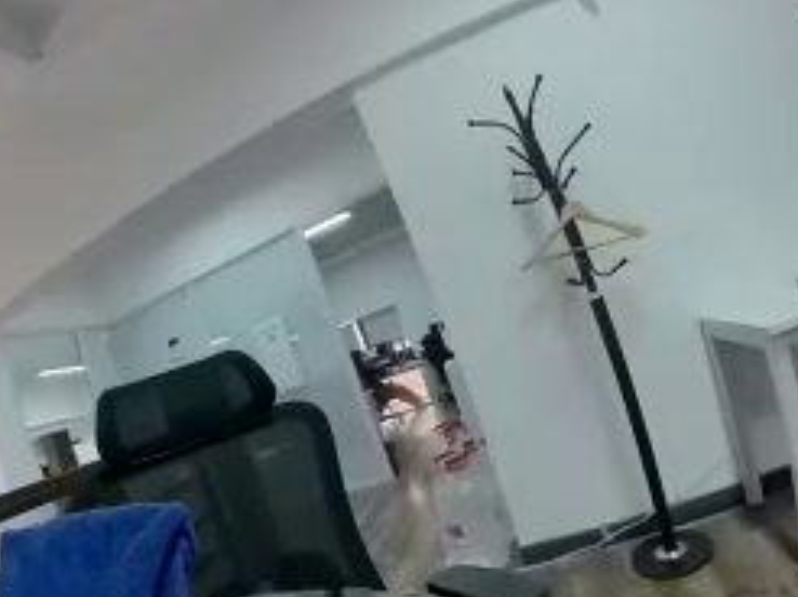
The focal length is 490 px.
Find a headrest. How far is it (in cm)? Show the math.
Location: (199, 403)
Endpoints: (98, 436), (271, 380)
Size in the image = √((271 - 98)² + (436 - 380)²) = 182 px
Real size ≈ 34.6 cm
Distance from the camera = focal length · real size / size in the image = 490 · 34.6 / 182 = 93.2 cm
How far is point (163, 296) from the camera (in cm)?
480.2
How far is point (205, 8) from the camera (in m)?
2.12
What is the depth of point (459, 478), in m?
2.02
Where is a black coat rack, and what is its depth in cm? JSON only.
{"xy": [673, 553], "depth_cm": 147.9}
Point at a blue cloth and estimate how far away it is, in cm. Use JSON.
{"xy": [105, 569], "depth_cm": 17.4}
